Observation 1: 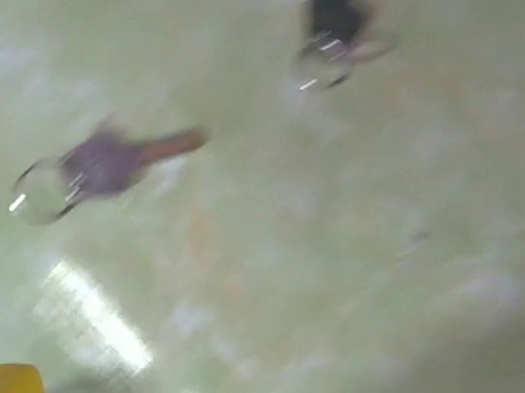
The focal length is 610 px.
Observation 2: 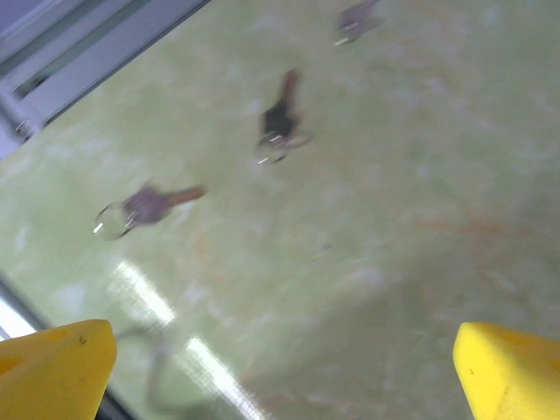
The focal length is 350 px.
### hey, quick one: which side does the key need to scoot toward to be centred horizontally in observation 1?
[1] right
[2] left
1

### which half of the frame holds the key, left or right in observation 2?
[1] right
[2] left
2

